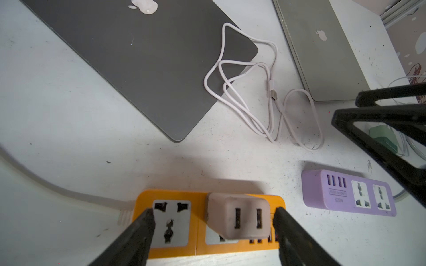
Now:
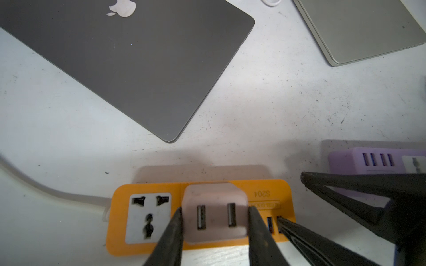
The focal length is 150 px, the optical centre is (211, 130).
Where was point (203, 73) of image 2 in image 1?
[212, 84]
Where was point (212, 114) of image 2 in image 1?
[214, 122]
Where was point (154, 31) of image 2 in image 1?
[172, 35]
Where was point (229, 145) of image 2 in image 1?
[227, 153]
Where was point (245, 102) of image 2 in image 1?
[243, 117]
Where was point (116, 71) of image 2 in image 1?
[131, 64]
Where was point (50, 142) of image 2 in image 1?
[46, 121]
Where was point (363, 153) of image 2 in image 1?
[327, 175]
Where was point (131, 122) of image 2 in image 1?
[139, 116]
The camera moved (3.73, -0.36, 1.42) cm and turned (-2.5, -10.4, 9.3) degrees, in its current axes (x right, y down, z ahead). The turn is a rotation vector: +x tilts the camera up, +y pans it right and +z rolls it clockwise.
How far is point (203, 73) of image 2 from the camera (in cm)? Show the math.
In image 1: (212, 84)
Lens distortion: small
Without the rotation = (212, 84) rotated by (2.5, 10.4, -9.3) degrees = (231, 74)
Parallax in x = 231 − 203 = 28 px
Pixels from centre = 231 − 211 = 20 px
Depth = (focal length × move right − pixels from centre × move ahead) / parallax = (150 × 3.73 − 20 × 1.42) / 28 = (559.5 − 28.4) / 28 = 531.1 / 28 = 19.0 cm
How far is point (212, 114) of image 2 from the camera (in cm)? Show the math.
In image 1: (214, 122)
Lens distortion: small
Without the rotation = (214, 122) rotated by (2.5, 10.4, -9.3) degrees = (240, 113)
Parallax in x = 240 − 212 = 28 px
Pixels from centre = 240 − 211 = 29 px
Depth = (focal length × move right − pixels from centre × move ahead) / parallax = (150 × 3.73 − 29 × 1.42) / 28 = (559.5 − 41.18) / 28 = 518.32 / 28 = 18.5 cm
